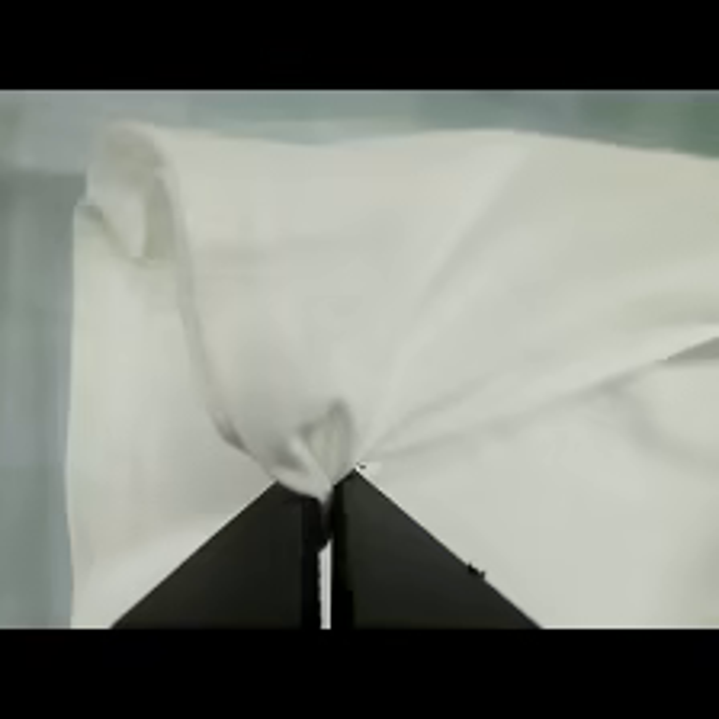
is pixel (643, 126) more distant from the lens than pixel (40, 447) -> Yes.
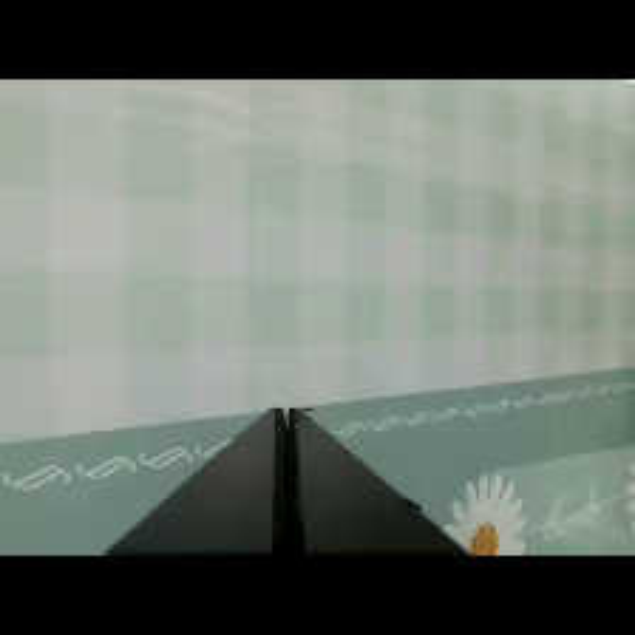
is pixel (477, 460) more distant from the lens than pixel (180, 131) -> Yes.
